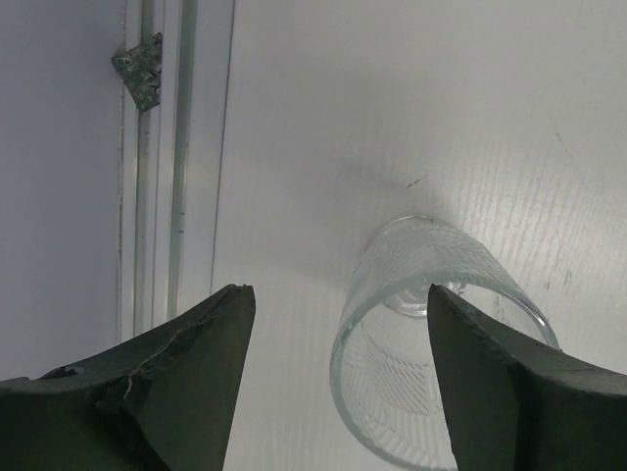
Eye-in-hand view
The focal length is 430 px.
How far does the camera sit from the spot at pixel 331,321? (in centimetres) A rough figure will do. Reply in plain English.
Relative to the camera, the spot at pixel 331,321 sits at a depth of 25cm.

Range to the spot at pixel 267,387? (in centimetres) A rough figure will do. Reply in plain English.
Along the camera's viewing axis, the spot at pixel 267,387 is 27cm out.

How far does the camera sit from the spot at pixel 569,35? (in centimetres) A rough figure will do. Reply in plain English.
From the lens, the spot at pixel 569,35 is about 19cm away.

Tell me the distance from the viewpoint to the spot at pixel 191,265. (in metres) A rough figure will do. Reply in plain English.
Looking through the camera, the spot at pixel 191,265 is about 0.27m away.

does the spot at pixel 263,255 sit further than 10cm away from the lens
Yes.

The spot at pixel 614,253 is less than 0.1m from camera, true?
No.

